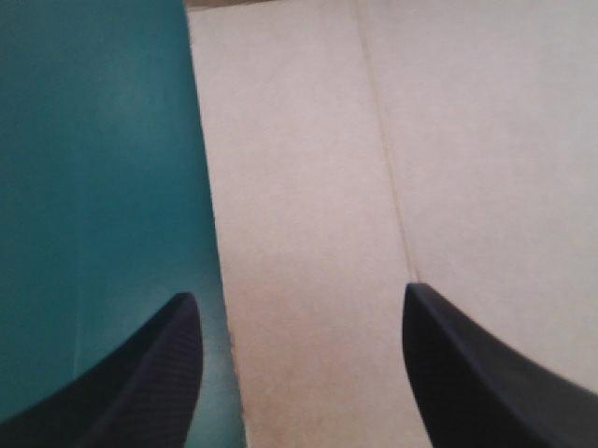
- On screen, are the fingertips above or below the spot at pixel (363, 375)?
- Above.
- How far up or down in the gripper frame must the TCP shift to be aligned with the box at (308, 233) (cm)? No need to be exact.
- 4cm down.
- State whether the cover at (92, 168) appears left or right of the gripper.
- Left.
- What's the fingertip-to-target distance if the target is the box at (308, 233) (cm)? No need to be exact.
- 14cm.
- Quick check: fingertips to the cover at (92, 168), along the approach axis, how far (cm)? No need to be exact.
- 18cm.
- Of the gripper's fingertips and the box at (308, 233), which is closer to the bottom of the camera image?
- The gripper's fingertips.
